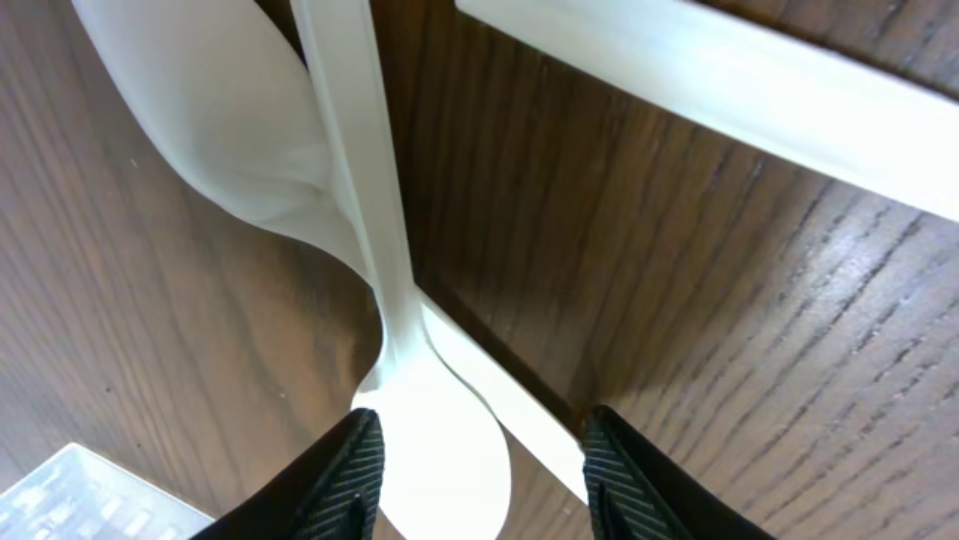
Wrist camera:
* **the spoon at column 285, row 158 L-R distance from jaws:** 3.3 cm to the left
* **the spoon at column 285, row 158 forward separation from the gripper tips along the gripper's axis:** 1.3 cm
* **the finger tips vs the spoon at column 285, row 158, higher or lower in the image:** lower
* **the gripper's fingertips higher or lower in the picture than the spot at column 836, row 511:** higher
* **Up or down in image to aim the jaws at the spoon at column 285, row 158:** up
